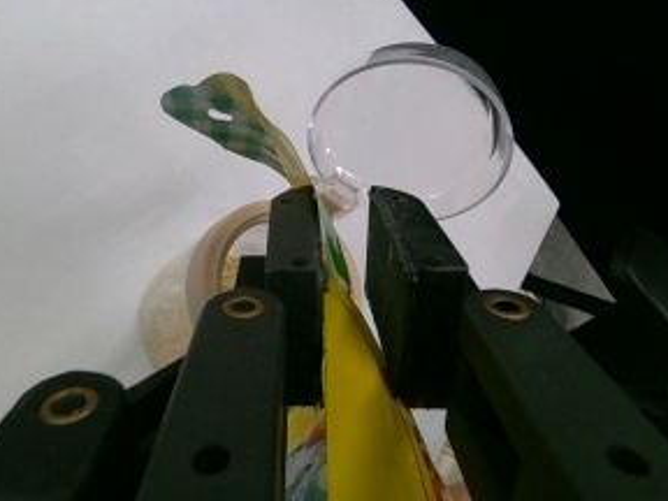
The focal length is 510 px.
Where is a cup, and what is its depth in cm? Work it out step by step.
Pixel: (409, 128)
Endpoints: (312, 122), (513, 137)
Size in the image = √((513 - 312)² + (137 - 122)²) = 202 px
Physical size ≈ 7.7 cm
Distance = focal length × physical size / size in the image = 510 × 7.7 / 202 = 19.4 cm
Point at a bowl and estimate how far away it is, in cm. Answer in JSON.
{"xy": [195, 281], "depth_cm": 19.9}
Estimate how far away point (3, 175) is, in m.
0.257
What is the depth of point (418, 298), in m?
0.081
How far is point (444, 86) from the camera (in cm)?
18.3
